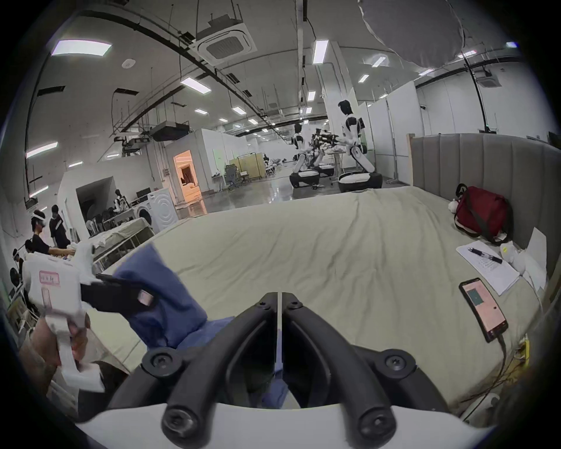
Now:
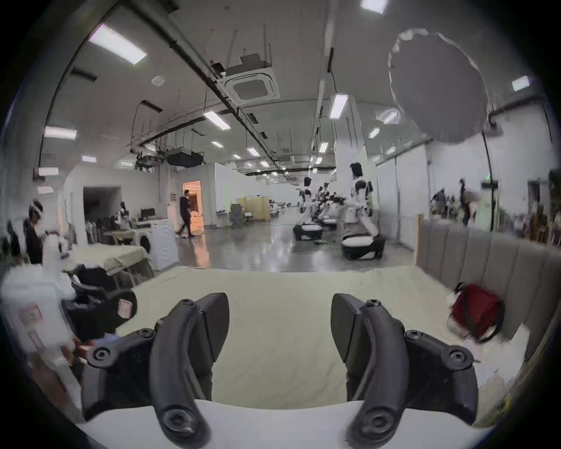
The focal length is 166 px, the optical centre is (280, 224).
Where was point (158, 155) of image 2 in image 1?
[143, 135]
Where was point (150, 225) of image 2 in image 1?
[147, 198]
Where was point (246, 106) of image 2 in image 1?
[224, 67]
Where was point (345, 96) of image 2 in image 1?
[326, 41]
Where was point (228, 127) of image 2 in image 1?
[209, 90]
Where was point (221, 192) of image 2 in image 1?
[213, 157]
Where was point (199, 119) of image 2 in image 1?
[177, 89]
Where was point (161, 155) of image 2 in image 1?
[146, 134]
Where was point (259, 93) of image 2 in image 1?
[234, 49]
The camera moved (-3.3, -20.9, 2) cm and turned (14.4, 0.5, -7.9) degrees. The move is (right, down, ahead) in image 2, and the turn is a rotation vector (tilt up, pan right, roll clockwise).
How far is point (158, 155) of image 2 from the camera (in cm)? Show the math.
Match in image 1: (143, 135)
Lens distortion: too large to triangulate
Depth ≈ 560.1 cm
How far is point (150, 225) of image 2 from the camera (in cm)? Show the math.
Match in image 1: (147, 198)
Lens distortion: too large to triangulate
Depth ≈ 219.3 cm
